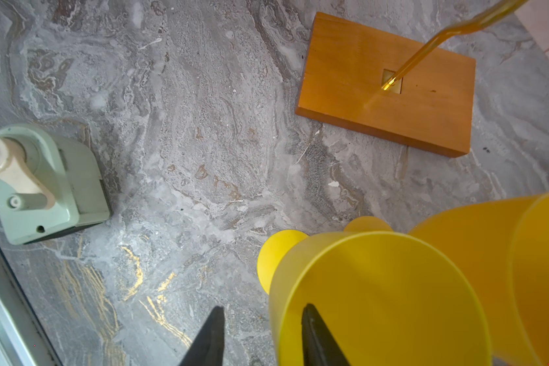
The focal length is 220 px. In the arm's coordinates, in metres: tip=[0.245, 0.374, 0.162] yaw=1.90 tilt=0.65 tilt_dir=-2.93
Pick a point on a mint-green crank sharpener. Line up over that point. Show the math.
Mint-green crank sharpener: at (45, 183)
Spot straight below the gripper: (251, 268)
Gap right in the picture ≈ -0.164 m
Gap up in the picture ≈ 0.069 m
Picture right, in the arm's axes = (cos(yaw), sin(yaw)) = (cos(1.90), sin(1.90)) = (-0.323, 0.946)
Picture up, in the arm's axes = (-sin(yaw), cos(yaw)) = (-0.946, -0.323)
Move = gap right * picture right + gap up * picture up = -0.164 * (-0.323, 0.946) + 0.069 * (-0.946, -0.323) = (-0.012, -0.177) m
Goal = tip + move = (0.245, 0.374) + (-0.012, -0.177) = (0.233, 0.197) m
Length of the move = sqrt((-0.012)^2 + (-0.177)^2) = 0.177 m
Lined up before the move (within 0.02 m)? 0.177 >= 0.02, so no
